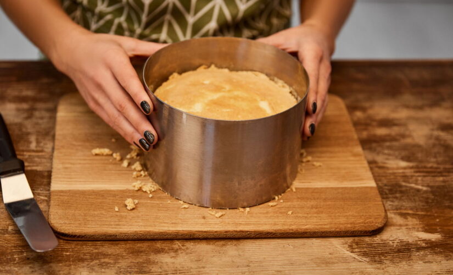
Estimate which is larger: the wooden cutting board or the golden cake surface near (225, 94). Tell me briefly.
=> Probably the wooden cutting board.
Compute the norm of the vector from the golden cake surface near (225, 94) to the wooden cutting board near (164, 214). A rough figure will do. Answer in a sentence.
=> I'd say 6 inches.
